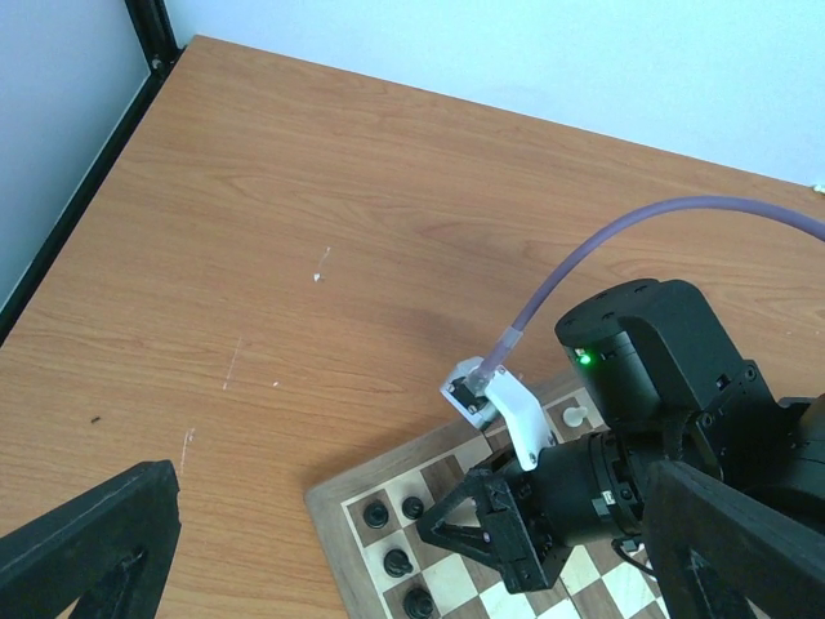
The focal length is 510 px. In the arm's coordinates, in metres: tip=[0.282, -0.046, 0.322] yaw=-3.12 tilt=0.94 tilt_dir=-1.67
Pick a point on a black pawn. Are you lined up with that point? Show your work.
Black pawn: pixel (419, 596)
Spot straight below the gripper: (344, 559)
Offset right in the picture: about 0.051 m
Offset up in the picture: about -0.023 m
Picture right, in the arm's axes = (cos(yaw), sin(yaw)) = (cos(-3.12), sin(-3.12)) = (-1.000, -0.022)
Picture up, in the arm's axes = (-sin(yaw), cos(yaw)) = (0.022, -1.000)
Move = offset right * picture right + offset up * picture up = 0.051 * (-1.000, -0.022) + (-0.023) * (0.022, -1.000) = (-0.052, 0.022) m
New position = tip + move = (0.282, -0.046) + (-0.052, 0.022) = (0.230, -0.024) m
Length of the move = sqrt((-0.052)^2 + 0.022^2) = 0.056 m
Lined up (within 0.02 m)? 0.056 >= 0.02, so no
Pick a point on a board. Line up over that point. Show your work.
Board: pixel (597, 587)
Spot straight below the gripper: (344, 559)
Offset right in the picture: about 0.182 m
Offset up in the picture: about -0.018 m
Picture right, in the arm's axes = (cos(yaw), sin(yaw)) = (cos(-3.12), sin(-3.12)) = (-1.000, -0.022)
Picture up, in the arm's axes = (-sin(yaw), cos(yaw)) = (0.022, -1.000)
Move = offset right * picture right + offset up * picture up = 0.182 * (-1.000, -0.022) + (-0.018) * (0.022, -1.000) = (-0.182, 0.014) m
New position = tip + move = (0.282, -0.046) + (-0.182, 0.014) = (0.100, -0.032) m
Length of the move = sqrt((-0.182)^2 + 0.014^2) = 0.183 m
Lined up already (within 0.02 m)? 0.183 >= 0.02, so no
